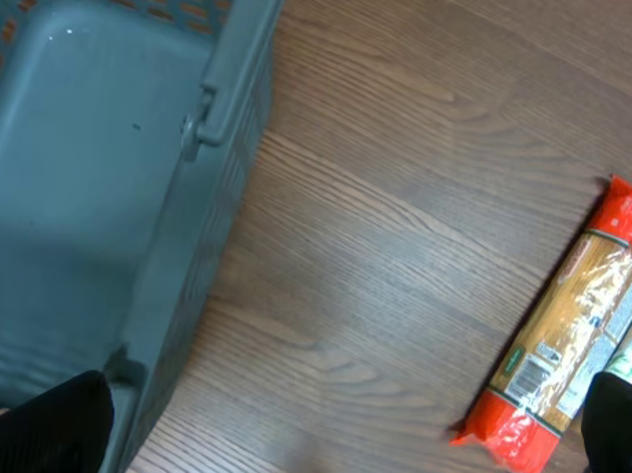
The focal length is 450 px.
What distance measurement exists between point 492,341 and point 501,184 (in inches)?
6.19

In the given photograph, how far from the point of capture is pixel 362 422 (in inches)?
16.82

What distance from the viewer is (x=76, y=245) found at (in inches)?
16.23

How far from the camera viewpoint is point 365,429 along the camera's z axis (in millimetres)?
427

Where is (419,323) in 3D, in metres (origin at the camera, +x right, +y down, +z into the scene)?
(0.102, 0.086, 0.433)

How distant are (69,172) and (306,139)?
0.718 feet

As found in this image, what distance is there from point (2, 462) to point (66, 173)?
0.404 metres

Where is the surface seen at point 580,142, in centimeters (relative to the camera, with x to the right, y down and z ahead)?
(27.3, -9.7, 44.4)

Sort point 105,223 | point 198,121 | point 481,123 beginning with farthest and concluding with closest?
point 481,123 → point 105,223 → point 198,121

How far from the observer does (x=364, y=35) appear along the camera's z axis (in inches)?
17.82

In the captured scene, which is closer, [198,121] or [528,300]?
[198,121]

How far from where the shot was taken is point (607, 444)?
0.266 feet

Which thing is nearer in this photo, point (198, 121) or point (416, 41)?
point (198, 121)

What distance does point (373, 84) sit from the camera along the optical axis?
44.9 centimetres

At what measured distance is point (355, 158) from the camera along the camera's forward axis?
0.444m

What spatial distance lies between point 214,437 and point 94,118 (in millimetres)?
317

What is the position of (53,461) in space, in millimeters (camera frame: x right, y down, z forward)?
(-44, 38, 77)

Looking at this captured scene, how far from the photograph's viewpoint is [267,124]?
1.467ft

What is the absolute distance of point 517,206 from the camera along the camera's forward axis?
440 mm

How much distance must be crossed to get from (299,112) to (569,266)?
304 mm

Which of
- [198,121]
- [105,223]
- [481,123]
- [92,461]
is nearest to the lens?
[92,461]

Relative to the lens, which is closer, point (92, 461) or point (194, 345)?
point (92, 461)
